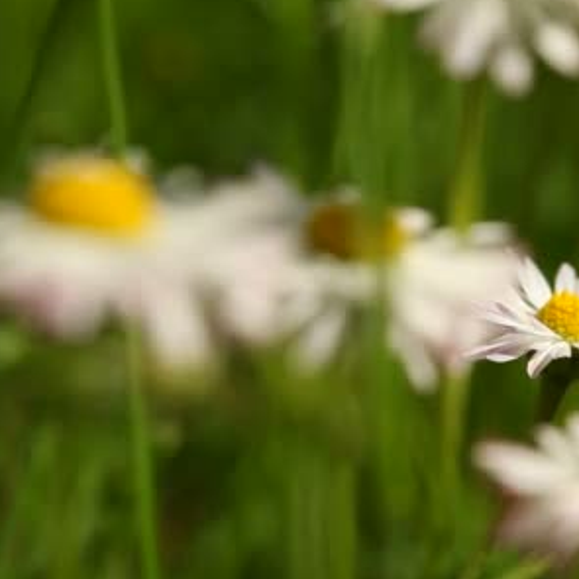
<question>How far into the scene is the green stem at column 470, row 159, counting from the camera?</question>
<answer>Approx. 195 mm</answer>
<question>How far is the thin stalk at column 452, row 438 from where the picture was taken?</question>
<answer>Approx. 195 mm</answer>
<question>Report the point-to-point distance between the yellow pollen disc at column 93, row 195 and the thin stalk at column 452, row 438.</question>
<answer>Approx. 30 mm</answer>
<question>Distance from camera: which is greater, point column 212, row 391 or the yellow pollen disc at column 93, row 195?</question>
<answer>Point column 212, row 391</answer>
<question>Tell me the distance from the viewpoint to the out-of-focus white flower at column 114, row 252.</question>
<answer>Approx. 193 mm</answer>
